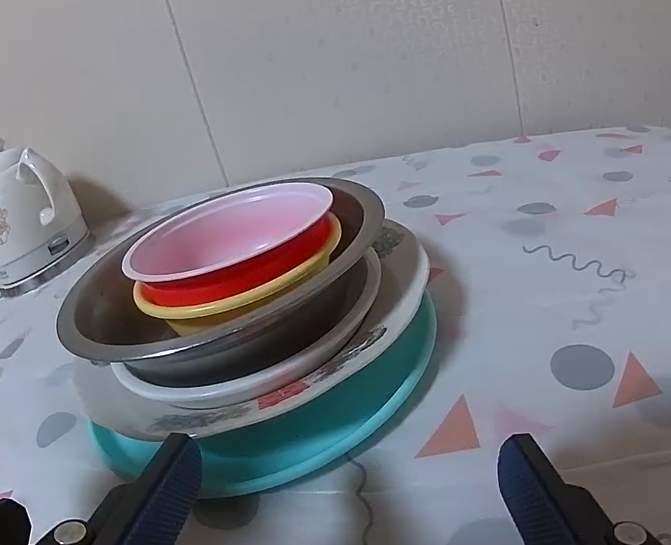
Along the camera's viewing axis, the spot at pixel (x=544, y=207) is 13.0 inches out.
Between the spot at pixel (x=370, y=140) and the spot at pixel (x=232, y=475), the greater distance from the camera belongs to the spot at pixel (x=370, y=140).
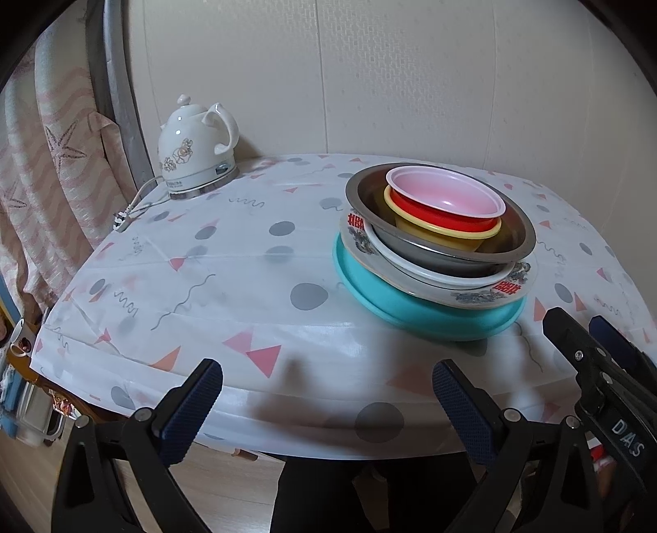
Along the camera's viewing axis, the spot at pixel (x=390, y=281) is 6.3 inches out.
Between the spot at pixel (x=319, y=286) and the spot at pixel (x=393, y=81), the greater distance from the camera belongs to the spot at pixel (x=393, y=81).
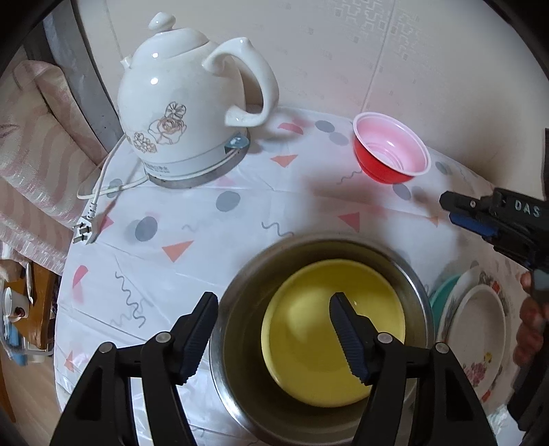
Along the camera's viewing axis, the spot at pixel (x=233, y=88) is 6.5 inches out.
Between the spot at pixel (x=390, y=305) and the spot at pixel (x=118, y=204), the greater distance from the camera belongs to the spot at pixel (x=118, y=204).
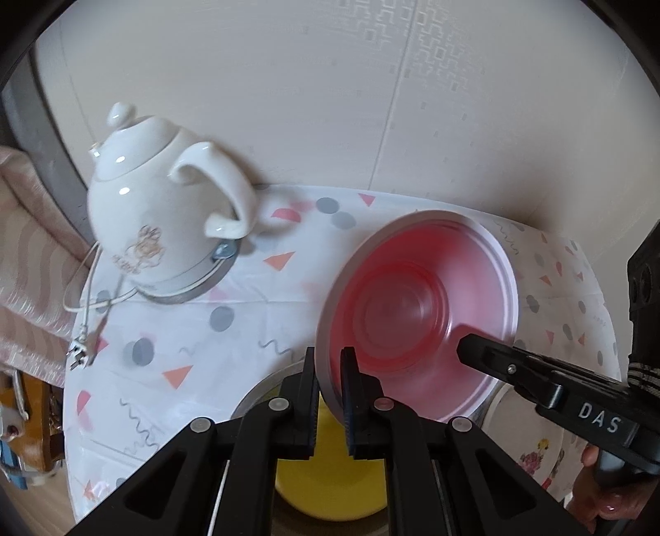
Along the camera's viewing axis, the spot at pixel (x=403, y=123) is 10.0 inches out.
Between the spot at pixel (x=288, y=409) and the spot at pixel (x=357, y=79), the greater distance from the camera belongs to the spot at pixel (x=357, y=79).
